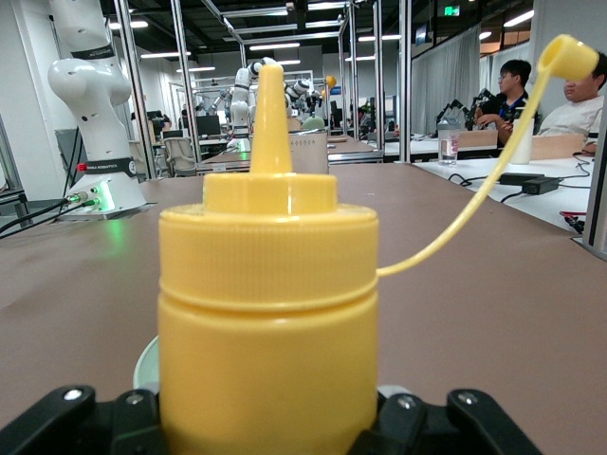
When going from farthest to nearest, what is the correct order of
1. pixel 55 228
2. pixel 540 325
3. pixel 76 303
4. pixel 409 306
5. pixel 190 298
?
pixel 55 228
pixel 76 303
pixel 409 306
pixel 540 325
pixel 190 298

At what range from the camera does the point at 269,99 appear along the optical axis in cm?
10.6

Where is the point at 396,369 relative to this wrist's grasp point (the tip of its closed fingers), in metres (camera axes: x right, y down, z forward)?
(0.090, 0.062, 0.154)

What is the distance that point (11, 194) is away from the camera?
1648 millimetres

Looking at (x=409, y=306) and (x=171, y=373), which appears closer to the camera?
(x=171, y=373)

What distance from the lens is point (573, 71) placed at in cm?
14.2

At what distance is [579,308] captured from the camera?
39.0 cm

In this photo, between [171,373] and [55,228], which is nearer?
[171,373]

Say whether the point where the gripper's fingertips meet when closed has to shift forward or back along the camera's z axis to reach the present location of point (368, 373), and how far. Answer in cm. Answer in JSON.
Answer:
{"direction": "back", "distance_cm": 6.4}

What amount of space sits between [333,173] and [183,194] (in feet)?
1.914

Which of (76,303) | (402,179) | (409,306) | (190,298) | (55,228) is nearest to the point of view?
(190,298)

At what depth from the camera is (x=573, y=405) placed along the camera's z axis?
26.6cm

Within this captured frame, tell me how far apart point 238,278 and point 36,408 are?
0.067 metres

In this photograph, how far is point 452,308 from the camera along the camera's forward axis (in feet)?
1.339

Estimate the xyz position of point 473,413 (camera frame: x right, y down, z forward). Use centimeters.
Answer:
(4.4, 4.9, 9.6)

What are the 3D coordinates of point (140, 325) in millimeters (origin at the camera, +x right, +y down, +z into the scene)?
(-188, 110, 416)

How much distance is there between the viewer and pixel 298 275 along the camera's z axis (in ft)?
0.281

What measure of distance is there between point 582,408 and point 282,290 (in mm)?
295

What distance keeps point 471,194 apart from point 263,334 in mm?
978

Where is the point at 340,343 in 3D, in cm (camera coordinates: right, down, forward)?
(0.8, 2.8, 9.0)

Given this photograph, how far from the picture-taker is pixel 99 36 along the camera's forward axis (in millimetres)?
926

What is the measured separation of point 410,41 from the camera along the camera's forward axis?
154.0 cm

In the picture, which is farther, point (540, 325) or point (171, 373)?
point (540, 325)

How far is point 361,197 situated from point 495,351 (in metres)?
0.696

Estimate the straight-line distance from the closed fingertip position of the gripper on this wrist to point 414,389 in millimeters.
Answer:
175

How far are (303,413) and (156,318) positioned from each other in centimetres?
39.1

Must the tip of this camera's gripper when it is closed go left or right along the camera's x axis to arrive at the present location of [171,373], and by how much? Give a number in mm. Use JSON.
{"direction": "left", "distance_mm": 24}
